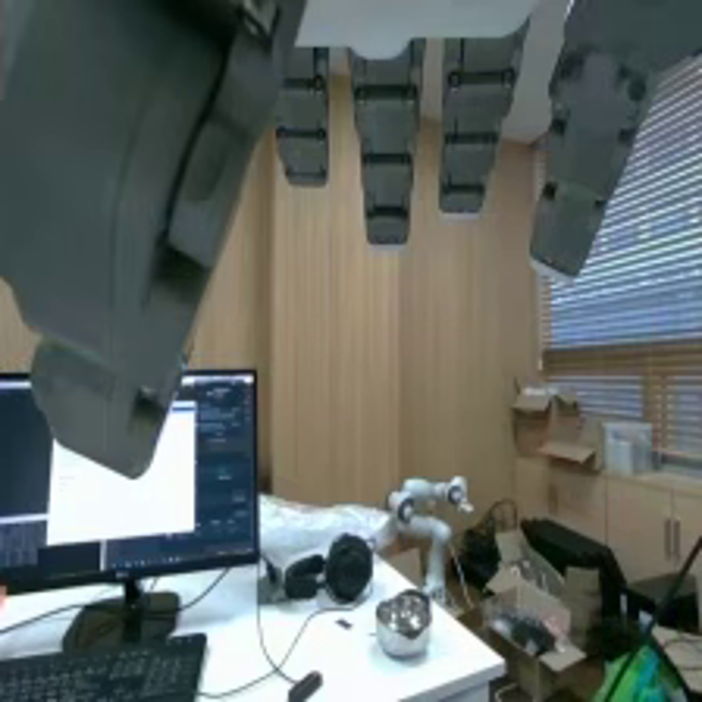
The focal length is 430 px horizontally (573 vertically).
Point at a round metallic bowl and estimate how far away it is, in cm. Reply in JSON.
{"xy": [402, 622], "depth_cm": 80.5}
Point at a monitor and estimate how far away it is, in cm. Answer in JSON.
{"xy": [67, 521], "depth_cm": 85.4}
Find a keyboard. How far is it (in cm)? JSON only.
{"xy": [164, 672], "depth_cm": 72.1}
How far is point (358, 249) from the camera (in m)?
2.747
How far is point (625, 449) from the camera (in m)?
2.528
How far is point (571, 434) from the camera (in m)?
3.040
